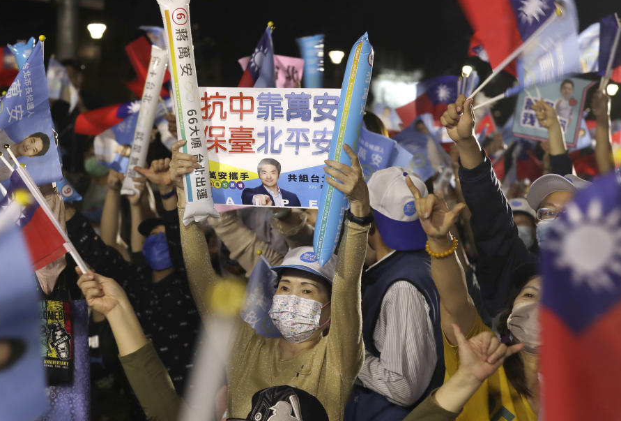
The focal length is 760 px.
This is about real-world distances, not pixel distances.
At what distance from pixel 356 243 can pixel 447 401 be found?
77 cm

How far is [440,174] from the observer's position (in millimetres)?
7387

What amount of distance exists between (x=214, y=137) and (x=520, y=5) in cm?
167

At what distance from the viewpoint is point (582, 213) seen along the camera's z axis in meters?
1.65

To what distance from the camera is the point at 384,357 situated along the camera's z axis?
3200mm

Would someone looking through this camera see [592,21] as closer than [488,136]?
No

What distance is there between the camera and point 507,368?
2.96 metres

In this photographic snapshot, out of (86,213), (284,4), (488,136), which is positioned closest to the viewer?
(86,213)

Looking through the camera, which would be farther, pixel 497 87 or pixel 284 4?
pixel 284 4

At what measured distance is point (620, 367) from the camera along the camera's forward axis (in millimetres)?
1678

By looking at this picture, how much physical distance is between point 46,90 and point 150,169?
0.94 meters

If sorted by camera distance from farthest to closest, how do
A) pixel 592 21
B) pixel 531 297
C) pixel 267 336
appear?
pixel 592 21
pixel 267 336
pixel 531 297

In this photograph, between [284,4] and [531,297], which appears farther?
[284,4]

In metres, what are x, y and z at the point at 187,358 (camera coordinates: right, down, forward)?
(-0.71, 0.85, 4.36)

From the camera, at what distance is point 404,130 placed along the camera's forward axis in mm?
6660

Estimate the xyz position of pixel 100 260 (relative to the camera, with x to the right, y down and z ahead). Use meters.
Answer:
(-1.23, 0.29, 4.44)

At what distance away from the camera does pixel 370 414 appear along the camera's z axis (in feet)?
10.6

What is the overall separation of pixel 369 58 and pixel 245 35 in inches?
793

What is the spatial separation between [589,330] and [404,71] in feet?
96.6

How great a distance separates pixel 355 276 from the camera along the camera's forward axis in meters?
3.01

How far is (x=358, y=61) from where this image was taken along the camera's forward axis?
2969mm

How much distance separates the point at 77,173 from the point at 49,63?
3.38 ft

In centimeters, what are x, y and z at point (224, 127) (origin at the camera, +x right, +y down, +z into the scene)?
(-40, -39, 355)
